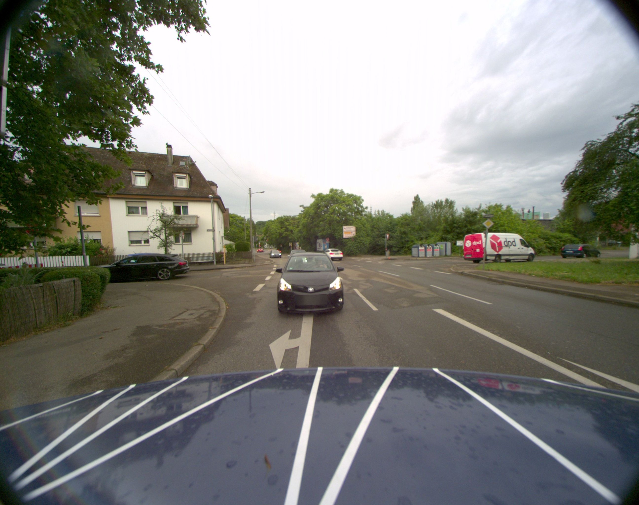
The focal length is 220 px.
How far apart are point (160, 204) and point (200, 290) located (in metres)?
17.5

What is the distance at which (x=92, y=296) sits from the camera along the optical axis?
5.24 metres

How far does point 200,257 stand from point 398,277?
2002cm

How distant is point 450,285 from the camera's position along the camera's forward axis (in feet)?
32.2

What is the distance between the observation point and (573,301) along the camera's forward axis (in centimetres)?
689

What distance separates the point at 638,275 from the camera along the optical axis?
8108 millimetres

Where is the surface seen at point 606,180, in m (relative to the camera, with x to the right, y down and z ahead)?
(13.58, -3.56, 10.68)

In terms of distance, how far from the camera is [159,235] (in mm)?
19339

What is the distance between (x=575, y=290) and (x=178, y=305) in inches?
511

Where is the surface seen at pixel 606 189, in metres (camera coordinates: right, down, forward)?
(13.34, -3.07, 10.47)

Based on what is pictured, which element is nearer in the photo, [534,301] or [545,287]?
[534,301]

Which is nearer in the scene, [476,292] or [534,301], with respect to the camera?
[534,301]

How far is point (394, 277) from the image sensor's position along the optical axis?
41.4 feet

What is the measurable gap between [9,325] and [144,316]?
209cm

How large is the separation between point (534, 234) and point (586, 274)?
30.8m

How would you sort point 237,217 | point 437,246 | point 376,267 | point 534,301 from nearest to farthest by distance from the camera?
point 534,301 < point 376,267 < point 437,246 < point 237,217

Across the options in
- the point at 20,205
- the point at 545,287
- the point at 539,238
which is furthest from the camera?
the point at 539,238

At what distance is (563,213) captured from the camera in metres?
12.8

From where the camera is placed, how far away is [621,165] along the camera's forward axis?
34.3 ft

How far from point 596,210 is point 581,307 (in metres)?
8.35

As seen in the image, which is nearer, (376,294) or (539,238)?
(376,294)

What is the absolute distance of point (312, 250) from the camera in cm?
5269

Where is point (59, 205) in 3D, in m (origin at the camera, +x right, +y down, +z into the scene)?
(-6.22, -1.17, 5.35)
